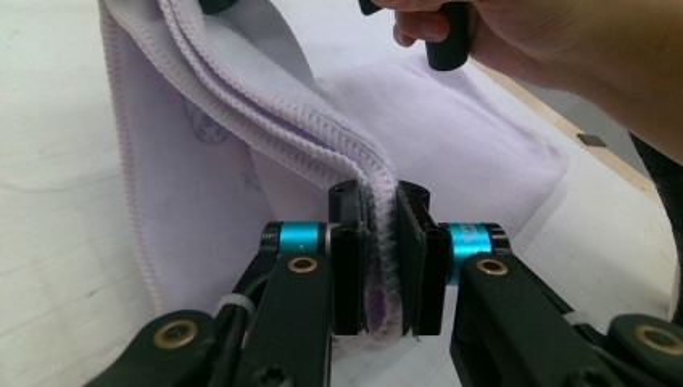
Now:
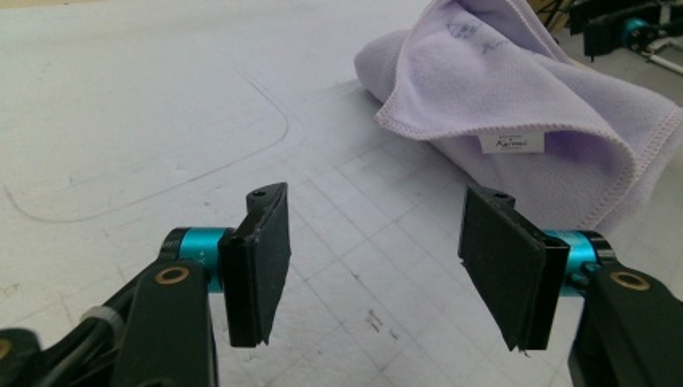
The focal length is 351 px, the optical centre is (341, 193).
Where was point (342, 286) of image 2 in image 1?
hidden
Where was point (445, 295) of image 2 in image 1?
hidden
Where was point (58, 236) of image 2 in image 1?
[31, 204]
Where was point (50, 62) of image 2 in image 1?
[17, 29]
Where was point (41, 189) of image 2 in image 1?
[11, 158]
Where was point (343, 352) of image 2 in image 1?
hidden
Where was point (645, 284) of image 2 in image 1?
on the gripper
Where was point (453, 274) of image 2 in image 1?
hidden
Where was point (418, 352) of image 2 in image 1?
hidden
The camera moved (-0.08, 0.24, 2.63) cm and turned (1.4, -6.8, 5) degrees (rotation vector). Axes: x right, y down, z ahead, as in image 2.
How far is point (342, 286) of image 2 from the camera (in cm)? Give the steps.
Same point in image 1: hidden, so can't triangulate
Depth ≈ 15.5 cm
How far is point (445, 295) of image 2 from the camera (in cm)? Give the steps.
Same point in image 1: hidden, so can't triangulate
Depth ≈ 16.1 cm
